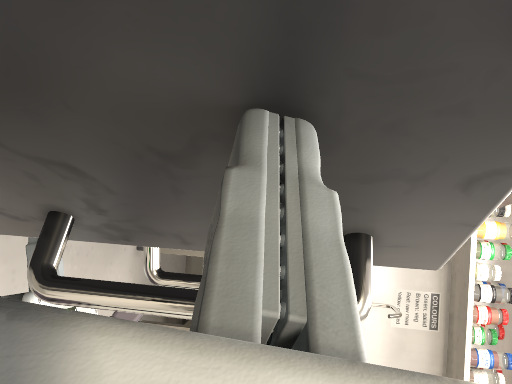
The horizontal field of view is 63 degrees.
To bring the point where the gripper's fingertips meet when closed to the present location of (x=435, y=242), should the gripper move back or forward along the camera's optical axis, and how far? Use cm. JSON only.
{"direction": "forward", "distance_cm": 5.2}

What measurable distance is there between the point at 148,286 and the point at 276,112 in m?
0.12

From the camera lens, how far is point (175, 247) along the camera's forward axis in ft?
0.83

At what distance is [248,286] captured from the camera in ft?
0.23

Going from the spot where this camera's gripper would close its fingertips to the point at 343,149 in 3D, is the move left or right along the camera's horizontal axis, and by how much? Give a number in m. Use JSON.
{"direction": "right", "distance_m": 0.023}

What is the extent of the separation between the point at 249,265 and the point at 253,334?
0.044 feet

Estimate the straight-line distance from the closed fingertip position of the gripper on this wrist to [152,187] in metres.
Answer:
0.07

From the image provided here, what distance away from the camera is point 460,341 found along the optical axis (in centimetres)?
194.4

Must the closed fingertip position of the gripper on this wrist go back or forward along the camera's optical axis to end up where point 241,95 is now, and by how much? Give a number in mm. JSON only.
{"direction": "back", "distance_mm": 26}

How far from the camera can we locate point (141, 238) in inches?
9.69

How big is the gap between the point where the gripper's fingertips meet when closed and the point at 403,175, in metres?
0.05

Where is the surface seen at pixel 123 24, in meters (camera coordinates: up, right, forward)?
(0.041, -0.032, 0.100)

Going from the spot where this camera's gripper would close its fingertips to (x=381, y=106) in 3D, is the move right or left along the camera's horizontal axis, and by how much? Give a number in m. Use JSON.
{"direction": "right", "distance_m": 0.029}

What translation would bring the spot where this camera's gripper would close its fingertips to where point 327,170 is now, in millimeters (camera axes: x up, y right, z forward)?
(-19, 20, 6)

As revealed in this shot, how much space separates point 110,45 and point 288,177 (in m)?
0.06

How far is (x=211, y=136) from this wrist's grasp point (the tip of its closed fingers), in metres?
0.02

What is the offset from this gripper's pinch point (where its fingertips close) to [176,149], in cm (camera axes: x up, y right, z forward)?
(-1.1, -3.4, 0.6)

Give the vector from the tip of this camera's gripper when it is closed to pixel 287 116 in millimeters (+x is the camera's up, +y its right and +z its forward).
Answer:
(-4, 4, -21)

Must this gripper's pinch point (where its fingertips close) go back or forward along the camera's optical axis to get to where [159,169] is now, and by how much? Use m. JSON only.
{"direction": "forward", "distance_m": 0.021}

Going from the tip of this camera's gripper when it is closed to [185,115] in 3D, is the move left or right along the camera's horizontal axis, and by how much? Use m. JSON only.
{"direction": "left", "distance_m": 0.028}
